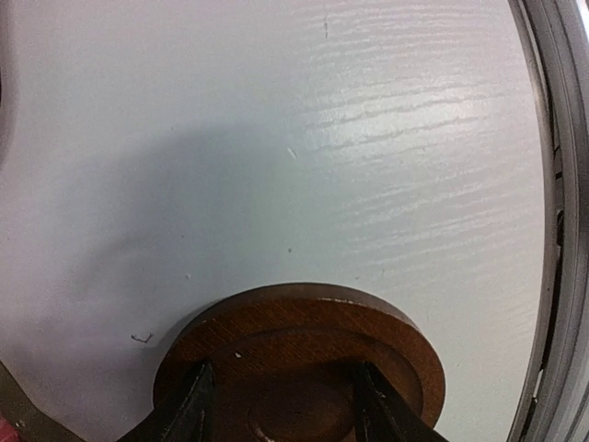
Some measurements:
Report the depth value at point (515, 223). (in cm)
It's about 9.4cm away.
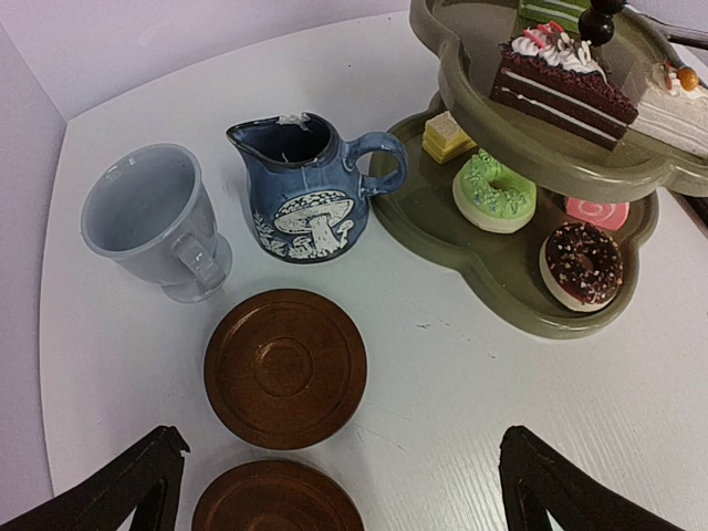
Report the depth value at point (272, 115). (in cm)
It's about 36.6cm away.
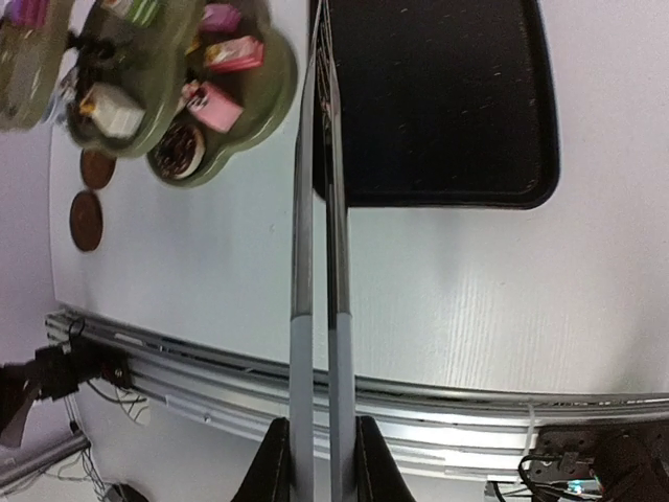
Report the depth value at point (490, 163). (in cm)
It's about 30.7cm away.
